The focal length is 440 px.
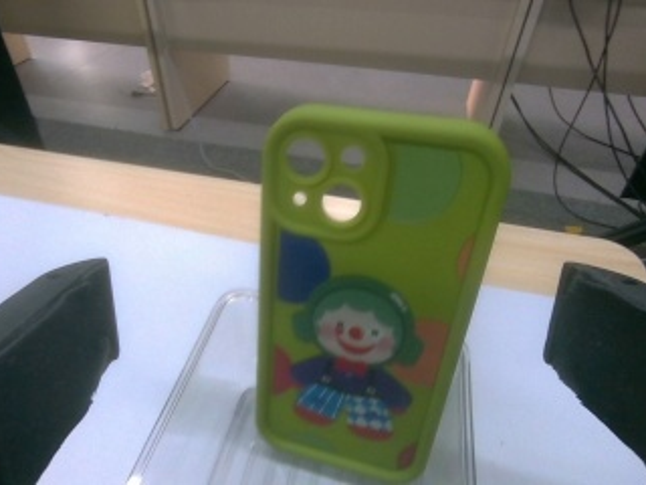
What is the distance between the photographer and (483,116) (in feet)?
4.94

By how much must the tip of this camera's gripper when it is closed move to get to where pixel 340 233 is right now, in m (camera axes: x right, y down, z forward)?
(0.006, -0.010, 0.037)

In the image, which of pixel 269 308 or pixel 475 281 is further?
pixel 269 308

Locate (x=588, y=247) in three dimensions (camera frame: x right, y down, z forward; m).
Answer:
(0.206, 0.004, 0.358)

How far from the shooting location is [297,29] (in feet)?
4.62

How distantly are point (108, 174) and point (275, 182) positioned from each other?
0.33 metres

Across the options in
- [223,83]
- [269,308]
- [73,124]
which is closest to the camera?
[269,308]

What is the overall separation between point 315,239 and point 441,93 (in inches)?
83.75

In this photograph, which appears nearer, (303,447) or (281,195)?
(281,195)

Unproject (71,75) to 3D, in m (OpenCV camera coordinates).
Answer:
(-1.270, -0.843, 2.111)

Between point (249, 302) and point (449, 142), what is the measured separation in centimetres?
18.0

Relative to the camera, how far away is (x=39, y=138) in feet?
4.17

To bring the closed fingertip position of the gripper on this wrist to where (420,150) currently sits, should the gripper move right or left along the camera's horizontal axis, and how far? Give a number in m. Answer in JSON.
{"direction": "right", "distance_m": 0.029}

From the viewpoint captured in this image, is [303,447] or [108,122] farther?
[108,122]

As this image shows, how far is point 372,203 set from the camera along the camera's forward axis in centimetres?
14.4

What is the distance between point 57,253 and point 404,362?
261 mm

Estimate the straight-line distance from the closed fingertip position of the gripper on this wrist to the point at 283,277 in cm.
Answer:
5.2

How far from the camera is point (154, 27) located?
146.3 cm

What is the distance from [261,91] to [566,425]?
201.4 cm

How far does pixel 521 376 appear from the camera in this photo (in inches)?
9.86

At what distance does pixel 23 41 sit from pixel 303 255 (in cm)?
284.3

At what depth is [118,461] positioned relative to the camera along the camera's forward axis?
199 millimetres

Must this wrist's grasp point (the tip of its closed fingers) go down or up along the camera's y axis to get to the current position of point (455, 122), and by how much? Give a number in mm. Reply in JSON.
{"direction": "up", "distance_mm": 43}

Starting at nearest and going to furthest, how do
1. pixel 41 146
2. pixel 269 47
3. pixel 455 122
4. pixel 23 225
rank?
pixel 455 122 → pixel 23 225 → pixel 41 146 → pixel 269 47

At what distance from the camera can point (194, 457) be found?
0.666ft

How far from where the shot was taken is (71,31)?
5.024 ft

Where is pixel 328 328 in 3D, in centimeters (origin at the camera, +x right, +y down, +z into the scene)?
(0.2, 3.3, 16.8)
